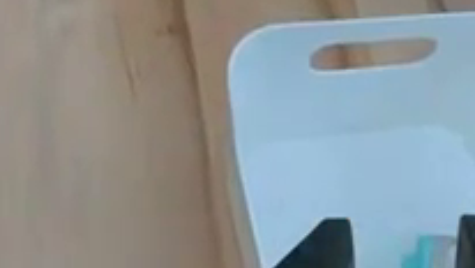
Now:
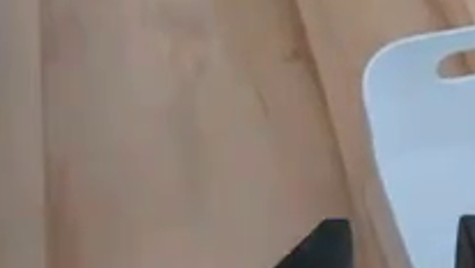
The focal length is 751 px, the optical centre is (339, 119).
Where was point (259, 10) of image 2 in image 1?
out of view
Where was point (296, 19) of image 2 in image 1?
out of view
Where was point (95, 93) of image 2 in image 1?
out of view
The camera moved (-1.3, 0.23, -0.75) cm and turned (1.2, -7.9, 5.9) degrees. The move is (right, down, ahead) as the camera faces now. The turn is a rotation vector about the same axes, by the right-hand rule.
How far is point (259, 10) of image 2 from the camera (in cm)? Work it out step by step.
Same point in image 1: out of view, so can't triangulate
Depth ~ 41.1 cm
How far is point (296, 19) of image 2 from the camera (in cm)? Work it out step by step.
Same point in image 1: out of view, so can't triangulate
Depth ~ 41.0 cm
